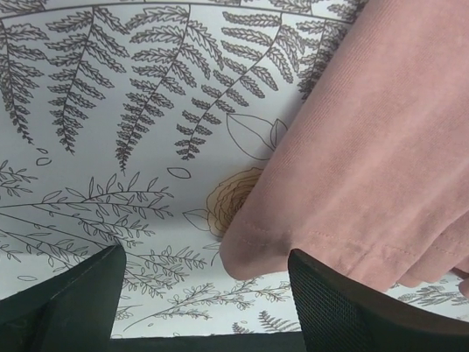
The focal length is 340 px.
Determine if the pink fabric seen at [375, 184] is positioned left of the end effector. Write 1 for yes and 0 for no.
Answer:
0
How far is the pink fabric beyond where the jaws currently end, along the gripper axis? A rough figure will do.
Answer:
I'd say 15 mm.
